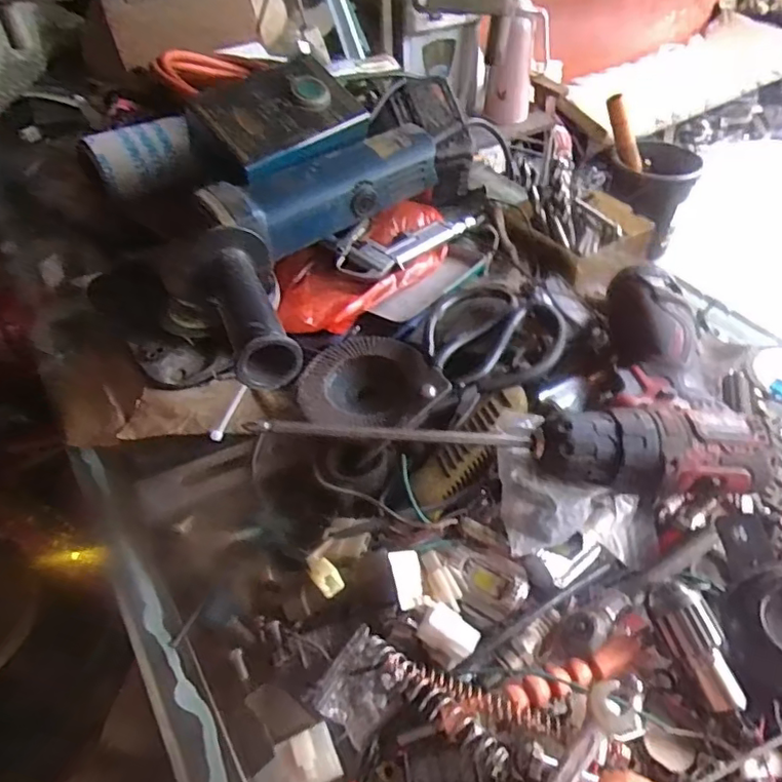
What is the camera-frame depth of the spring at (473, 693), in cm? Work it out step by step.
Opposite edges: (383, 663), (567, 739)
Real size across the view ≈ 10.4 cm
Apparent size = √((567 − 383)² + (739 − 663)²) = 199 px
Focal length ≈ 600 px
Depth = focal length × real size ÷ apparent size = 600 × 10.4 ÷ 199 = 31.4 cm
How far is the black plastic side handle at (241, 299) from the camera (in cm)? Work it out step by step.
Opposite edges: (215, 228), (272, 390)
Real size across the view ≈ 12.5 cm
Apparent size = √((272 − 215)² + (390 − 228)²) = 172 px
Depth = focal length × real size ÷ apparent size = 600 × 12.5 ÷ 172 = 43.6 cm
